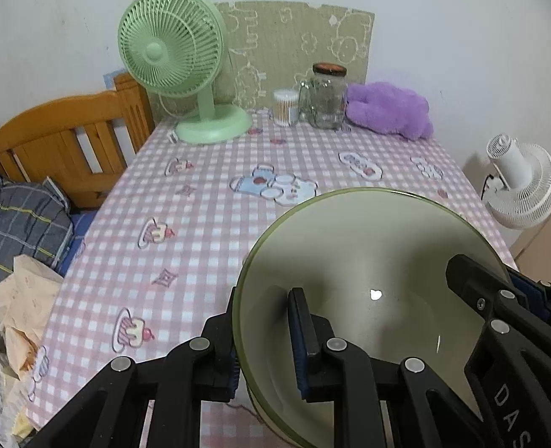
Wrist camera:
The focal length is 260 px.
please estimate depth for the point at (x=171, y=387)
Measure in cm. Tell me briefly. The point at (x=171, y=387) sits 5.5 cm from the camera.
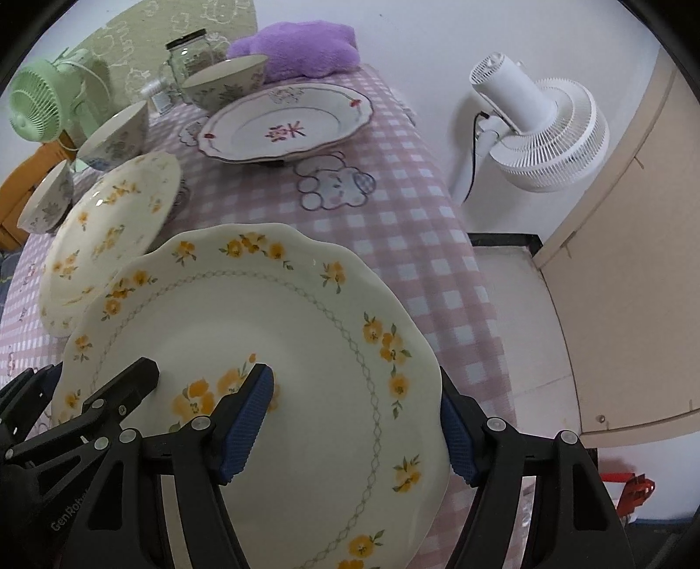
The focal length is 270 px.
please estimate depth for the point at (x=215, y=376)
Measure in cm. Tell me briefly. The point at (x=215, y=376) sits 12.2 cm from the camera.
